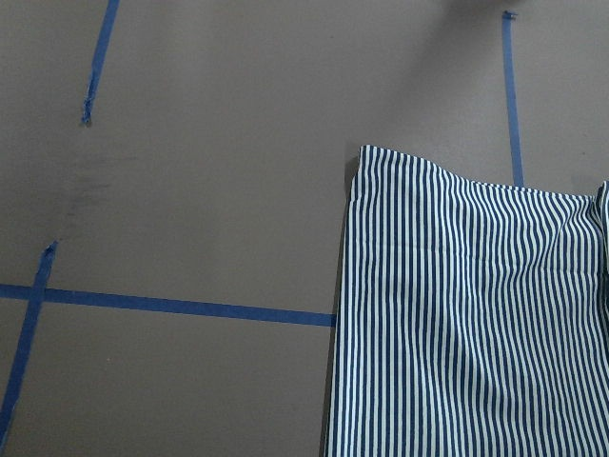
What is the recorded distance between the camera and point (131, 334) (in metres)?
0.333

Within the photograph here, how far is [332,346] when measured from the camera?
0.351 m

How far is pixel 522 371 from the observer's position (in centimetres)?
36.1

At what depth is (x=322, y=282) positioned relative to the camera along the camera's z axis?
36.5cm

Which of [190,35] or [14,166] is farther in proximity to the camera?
[190,35]

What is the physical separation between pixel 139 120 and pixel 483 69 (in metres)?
0.340

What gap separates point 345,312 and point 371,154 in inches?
5.60

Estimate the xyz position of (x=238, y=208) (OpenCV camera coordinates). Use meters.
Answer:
(-0.056, -0.020, 0.374)

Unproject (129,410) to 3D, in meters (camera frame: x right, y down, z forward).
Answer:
(-0.126, 0.129, 0.318)

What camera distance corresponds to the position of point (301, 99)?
1.356ft

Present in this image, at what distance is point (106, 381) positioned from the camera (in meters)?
0.322

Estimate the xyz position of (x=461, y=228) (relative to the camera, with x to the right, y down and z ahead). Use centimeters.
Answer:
(13.9, -0.2, 39.2)

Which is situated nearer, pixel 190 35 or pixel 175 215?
pixel 175 215

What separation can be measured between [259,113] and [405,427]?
11.41 inches

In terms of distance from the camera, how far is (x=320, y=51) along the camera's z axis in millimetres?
432

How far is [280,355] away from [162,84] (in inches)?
10.21

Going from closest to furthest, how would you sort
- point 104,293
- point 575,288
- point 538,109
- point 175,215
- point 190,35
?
point 104,293
point 175,215
point 575,288
point 190,35
point 538,109

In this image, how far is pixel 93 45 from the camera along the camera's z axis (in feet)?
1.314

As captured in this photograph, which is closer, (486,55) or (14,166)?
(14,166)

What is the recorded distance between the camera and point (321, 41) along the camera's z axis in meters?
0.435

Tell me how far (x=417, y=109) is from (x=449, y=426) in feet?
0.925

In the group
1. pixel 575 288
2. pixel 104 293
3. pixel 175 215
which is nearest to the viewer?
pixel 104 293

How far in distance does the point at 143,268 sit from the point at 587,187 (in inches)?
16.40
